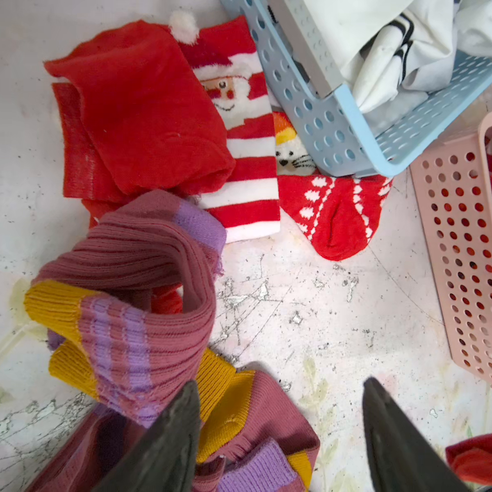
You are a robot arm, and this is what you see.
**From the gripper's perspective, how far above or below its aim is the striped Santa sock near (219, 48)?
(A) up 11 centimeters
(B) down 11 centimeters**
A

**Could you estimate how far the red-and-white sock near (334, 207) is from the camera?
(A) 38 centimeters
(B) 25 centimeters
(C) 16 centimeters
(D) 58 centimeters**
B

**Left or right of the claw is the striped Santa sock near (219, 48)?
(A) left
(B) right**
A

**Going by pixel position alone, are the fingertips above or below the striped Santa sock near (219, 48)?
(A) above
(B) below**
B

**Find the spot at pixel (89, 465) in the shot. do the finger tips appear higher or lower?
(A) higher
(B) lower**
A

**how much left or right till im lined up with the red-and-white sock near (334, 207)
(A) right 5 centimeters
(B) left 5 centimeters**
A

